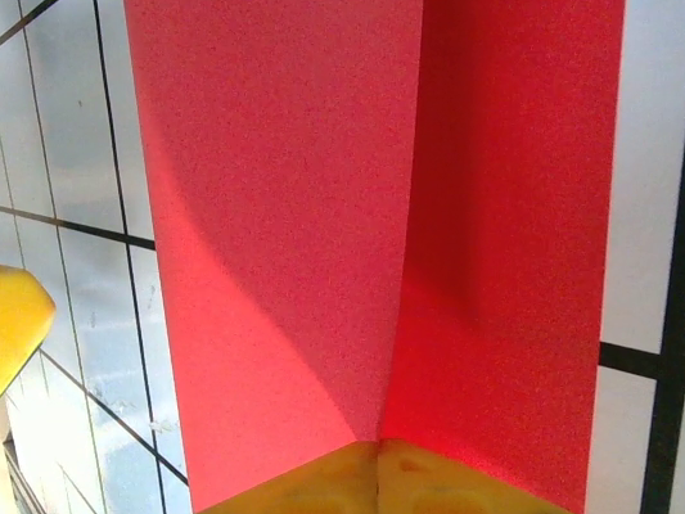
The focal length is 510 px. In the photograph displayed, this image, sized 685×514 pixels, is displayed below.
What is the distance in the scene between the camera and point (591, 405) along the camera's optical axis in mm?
79

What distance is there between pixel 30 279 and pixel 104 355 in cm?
10.8

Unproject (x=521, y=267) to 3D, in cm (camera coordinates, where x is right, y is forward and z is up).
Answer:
(3.0, 8.4, -0.2)

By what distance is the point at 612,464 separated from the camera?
0.254ft

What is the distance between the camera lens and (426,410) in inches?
4.12

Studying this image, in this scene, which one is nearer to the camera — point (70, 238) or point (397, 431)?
point (397, 431)

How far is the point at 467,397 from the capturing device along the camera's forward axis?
0.316 ft

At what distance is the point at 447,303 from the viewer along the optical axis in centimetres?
9.6

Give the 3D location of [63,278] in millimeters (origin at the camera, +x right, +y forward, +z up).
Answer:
(-159, 295, -12)

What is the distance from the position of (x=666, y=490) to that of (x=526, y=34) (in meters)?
0.072

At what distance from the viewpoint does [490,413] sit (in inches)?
3.67

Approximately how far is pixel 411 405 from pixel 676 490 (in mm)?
51

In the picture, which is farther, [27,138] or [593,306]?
[27,138]

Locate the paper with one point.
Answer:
(379,199)

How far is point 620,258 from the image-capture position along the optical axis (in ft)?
0.238

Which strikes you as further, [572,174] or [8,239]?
[8,239]

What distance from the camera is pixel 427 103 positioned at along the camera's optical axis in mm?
93

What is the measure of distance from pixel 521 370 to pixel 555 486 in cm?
2.1
